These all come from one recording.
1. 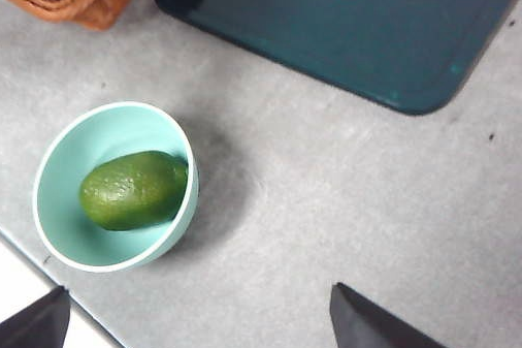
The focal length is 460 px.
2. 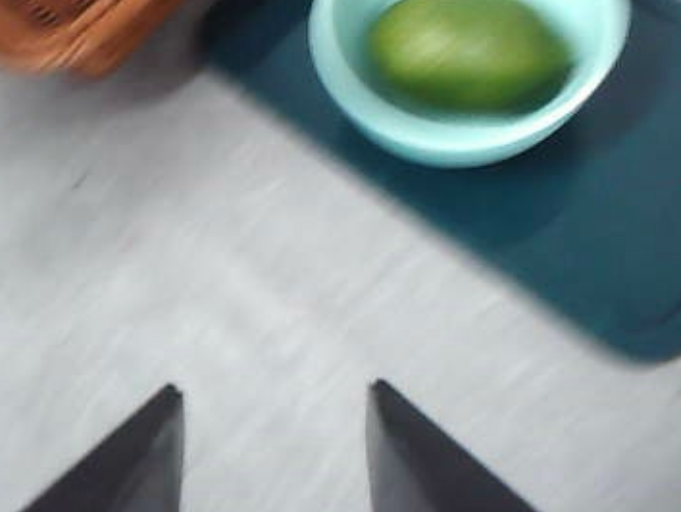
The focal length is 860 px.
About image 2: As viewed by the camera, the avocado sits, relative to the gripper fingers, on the right.
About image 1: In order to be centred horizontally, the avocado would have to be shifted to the right.
